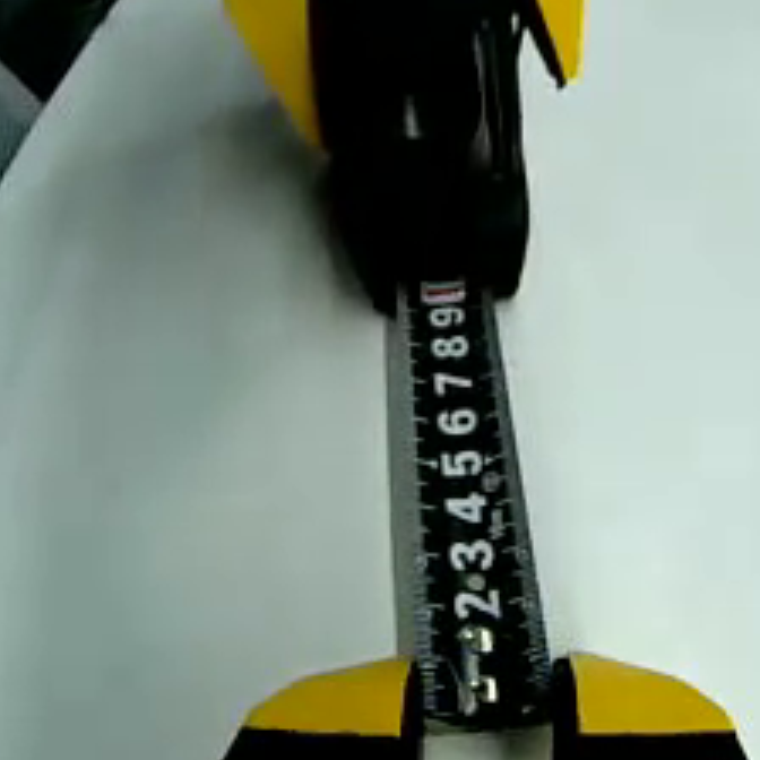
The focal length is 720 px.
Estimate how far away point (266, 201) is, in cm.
20.9
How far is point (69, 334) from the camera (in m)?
0.182
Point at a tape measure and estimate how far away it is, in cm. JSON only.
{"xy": [476, 636], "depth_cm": 11.9}
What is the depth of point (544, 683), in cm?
11.3
